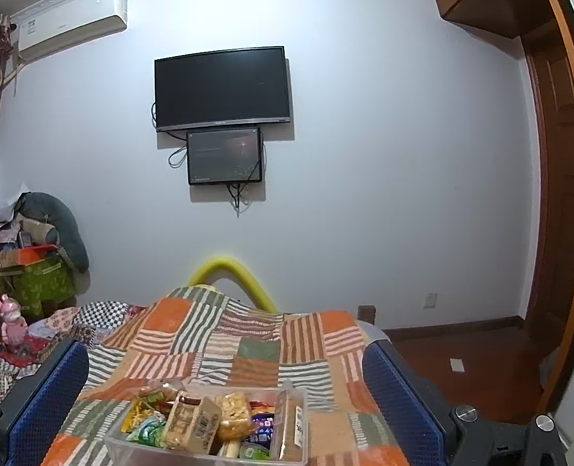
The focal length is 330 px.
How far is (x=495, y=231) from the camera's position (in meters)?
1.845

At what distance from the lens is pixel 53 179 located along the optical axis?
1.687 meters

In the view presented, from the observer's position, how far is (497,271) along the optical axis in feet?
6.201

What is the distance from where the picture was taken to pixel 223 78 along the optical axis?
63.05 inches

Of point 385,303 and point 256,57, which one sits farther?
point 385,303

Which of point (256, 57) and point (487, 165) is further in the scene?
point (487, 165)

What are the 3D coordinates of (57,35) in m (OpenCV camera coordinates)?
(-1.374, -1.331, 1.427)

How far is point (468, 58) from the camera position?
5.513 feet

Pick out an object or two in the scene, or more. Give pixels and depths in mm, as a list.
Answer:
- tan packet (192, 421): 320 mm
- dark TV (223, 88): 1609 mm
- flat brown packet (289, 426): 359 mm

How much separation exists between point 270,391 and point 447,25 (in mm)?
2290

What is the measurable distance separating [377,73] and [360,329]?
4.837ft

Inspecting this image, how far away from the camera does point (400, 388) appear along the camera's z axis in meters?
0.086

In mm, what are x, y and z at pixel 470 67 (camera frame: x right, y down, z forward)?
(1241, -1062, 1690)

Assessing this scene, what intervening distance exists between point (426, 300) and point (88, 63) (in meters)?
2.605

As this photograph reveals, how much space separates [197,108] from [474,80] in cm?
174.8

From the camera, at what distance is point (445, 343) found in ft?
6.011

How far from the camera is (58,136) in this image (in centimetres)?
165.5
